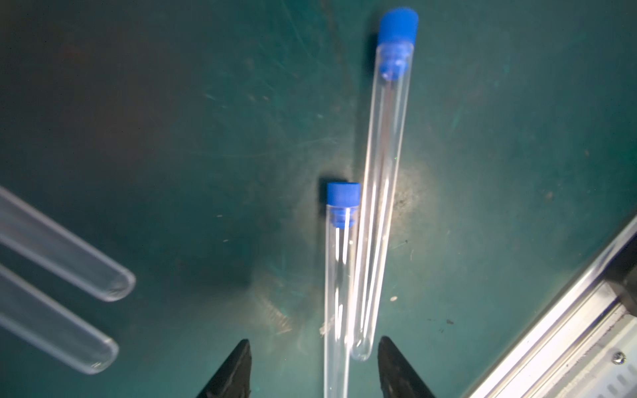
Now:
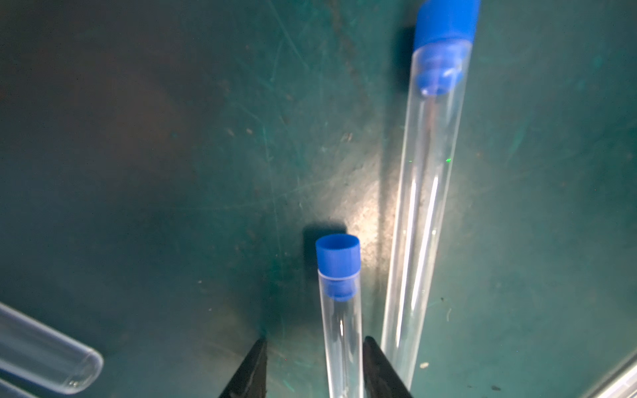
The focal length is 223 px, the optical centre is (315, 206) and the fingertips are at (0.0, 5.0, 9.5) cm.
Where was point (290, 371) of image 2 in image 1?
[286, 299]
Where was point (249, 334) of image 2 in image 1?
[255, 264]
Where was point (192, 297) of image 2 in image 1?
[212, 229]
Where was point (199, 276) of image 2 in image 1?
[219, 211]
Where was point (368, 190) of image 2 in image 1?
[351, 149]
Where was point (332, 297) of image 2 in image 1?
[336, 226]
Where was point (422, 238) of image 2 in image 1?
[384, 189]
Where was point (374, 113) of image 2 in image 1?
[355, 92]
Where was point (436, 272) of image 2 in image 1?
[400, 219]
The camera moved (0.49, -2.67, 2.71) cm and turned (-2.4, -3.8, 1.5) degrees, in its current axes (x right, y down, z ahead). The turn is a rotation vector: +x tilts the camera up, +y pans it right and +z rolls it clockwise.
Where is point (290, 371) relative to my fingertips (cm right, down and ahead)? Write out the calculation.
Match in image 1: (286, 299)
Lens distortion: small
Without the rotation = (286, 299) rotated by (2.4, 3.8, -1.5) degrees = (304, 288)
Parallax in y = 288 - 371 = -83 px
Pixels from centre = 288 - 206 = 82 px
Depth = (focal length × move down - pixels from centre × move ahead) / parallax = (223 × (-2.67) - 82 × 2.71) / (-83) = (-595.41 - 222.22) / (-83) = -817.63 / (-83) = 9.9 cm
Right of the camera ≈ -1.1 cm
Down from the camera ≈ 6.8 cm
From the fingertips = (right, down, depth) - fingertips = (-1.1, 6.8, 9.9) - (0.0, 5.0, 9.5) = (-1.1, 1.8, 0.4) cm
If I closed now, would that point be between the fingertips? maybe
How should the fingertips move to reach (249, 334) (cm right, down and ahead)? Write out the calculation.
Match in image 1: (255, 264)
Lens distortion: small
Without the rotation = (255, 264) rotated by (2.4, 3.8, -1.5) degrees = (272, 255)
Parallax in y = 255 - 334 = -79 px
Pixels from centre = 255 - 206 = 49 px
Depth = (focal length × move down - pixels from centre × move ahead) / parallax = (223 × (-2.67) - 49 × 2.71) / (-79) = (-595.41 - 132.79) / (-79) = -728.2 / (-79) = 9.2 cm
Right of the camera ≈ -2.7 cm
Down from the camera ≈ 4.9 cm
From the fingertips = (right, down, depth) - fingertips = (-2.7, 4.9, 9.2) - (0.0, 5.0, 9.5) = (-2.7, -0.1, -0.3) cm
If I closed now, would that point be between the fingertips? maybe
